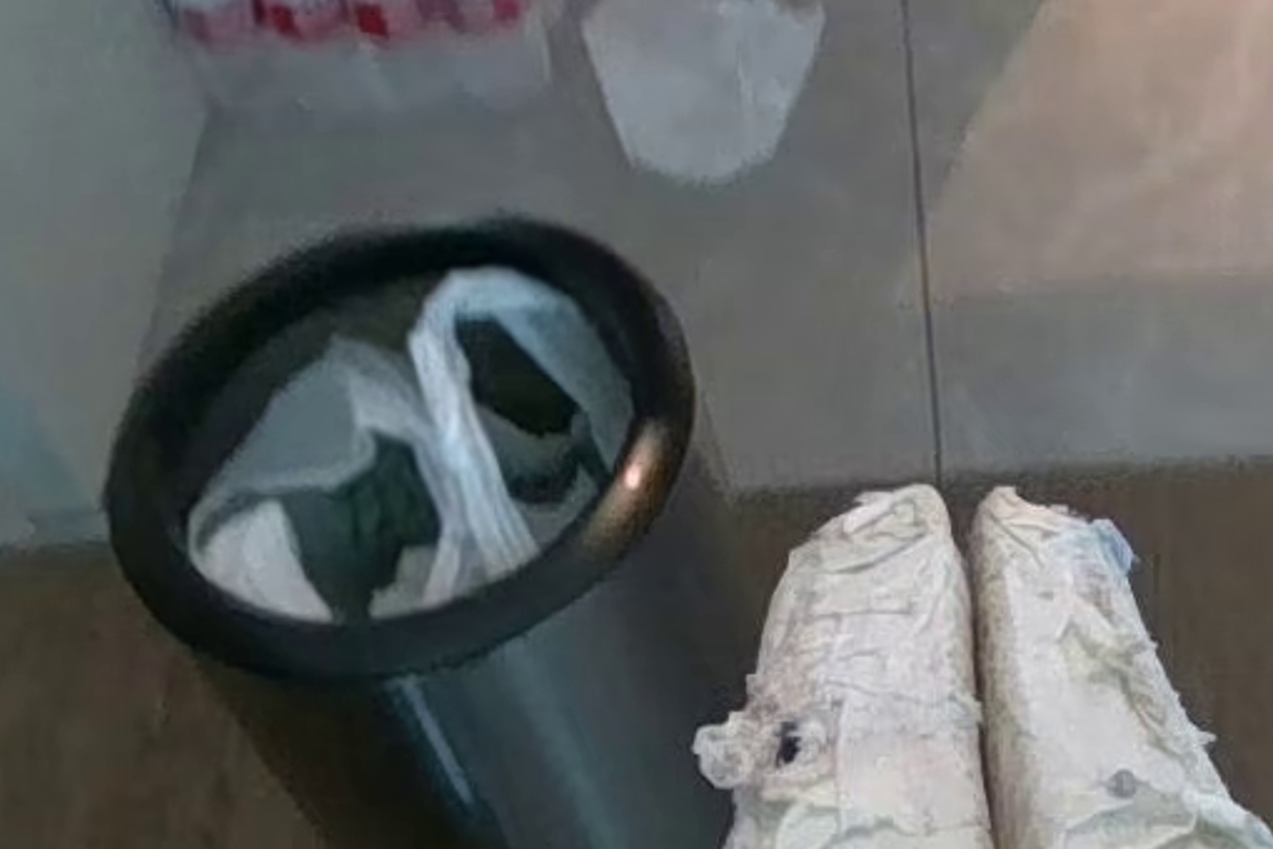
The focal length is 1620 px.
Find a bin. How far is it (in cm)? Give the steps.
Position in the image: (475, 725)
Edge pixels: (221, 695), (729, 577)
Apparent size = sqrt((729 - 221)**2 + (695 - 577)**2) = 522 px
Actual size ~ 18.1 cm
Distance = focal length * actual size / apparent size = 1620 * 18.1 / 522 = 56.2 cm
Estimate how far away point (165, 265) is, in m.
1.091
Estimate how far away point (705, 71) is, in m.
1.166
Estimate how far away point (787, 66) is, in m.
1.166
